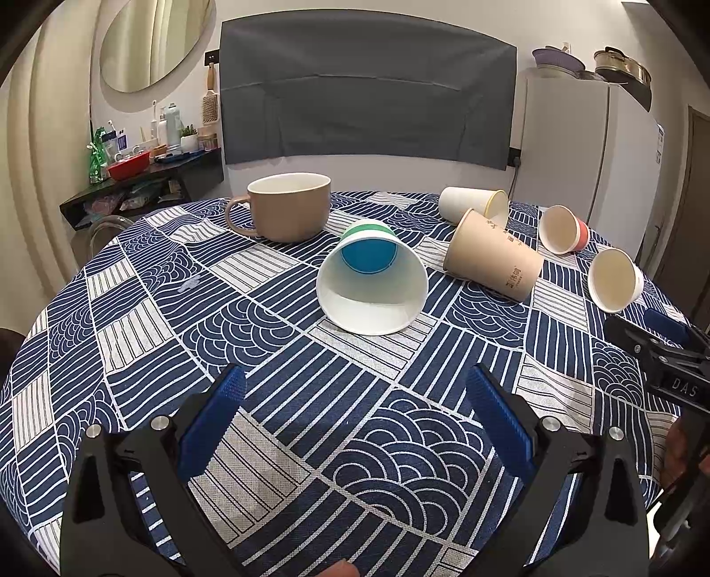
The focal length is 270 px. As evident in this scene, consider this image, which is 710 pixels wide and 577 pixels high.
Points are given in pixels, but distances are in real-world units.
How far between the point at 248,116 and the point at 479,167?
93.0cm

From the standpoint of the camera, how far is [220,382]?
0.087 metres

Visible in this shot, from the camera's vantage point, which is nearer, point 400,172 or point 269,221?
point 269,221

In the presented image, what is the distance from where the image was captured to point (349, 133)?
0.869m

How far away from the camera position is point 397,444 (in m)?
0.129

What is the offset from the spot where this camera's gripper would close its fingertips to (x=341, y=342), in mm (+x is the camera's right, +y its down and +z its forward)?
(-8, 3, 60)

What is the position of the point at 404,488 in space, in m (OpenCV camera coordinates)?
(0.025, 0.098, 0.108)

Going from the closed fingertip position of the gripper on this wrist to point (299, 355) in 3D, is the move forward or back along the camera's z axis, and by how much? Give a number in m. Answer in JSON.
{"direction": "forward", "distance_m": 0.048}

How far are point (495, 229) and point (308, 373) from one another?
19.7cm

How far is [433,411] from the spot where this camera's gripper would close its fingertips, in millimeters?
62

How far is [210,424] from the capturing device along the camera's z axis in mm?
72

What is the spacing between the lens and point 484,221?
22.5cm

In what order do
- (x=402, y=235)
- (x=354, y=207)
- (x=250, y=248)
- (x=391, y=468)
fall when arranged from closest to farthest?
(x=391, y=468) < (x=250, y=248) < (x=402, y=235) < (x=354, y=207)

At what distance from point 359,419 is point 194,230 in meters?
0.351

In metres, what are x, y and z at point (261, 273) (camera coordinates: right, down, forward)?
(-0.092, -0.015, 0.259)

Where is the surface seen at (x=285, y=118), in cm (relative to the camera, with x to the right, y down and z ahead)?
(-24.2, -60.6, 81.5)

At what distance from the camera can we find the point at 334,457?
0.399ft

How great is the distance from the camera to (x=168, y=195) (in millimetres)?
722

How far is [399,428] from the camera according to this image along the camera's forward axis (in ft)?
0.448

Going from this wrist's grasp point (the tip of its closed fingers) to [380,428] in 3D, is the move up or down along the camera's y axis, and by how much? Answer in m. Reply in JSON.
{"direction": "down", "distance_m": 0.042}

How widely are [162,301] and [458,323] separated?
26.8 centimetres

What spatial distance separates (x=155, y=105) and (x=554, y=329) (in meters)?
1.302

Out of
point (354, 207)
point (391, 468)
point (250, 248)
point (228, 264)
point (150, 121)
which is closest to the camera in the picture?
point (391, 468)

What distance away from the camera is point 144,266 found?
266mm

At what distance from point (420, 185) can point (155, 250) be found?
3.149 feet

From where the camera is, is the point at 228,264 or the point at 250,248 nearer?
the point at 228,264

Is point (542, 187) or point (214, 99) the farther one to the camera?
point (542, 187)
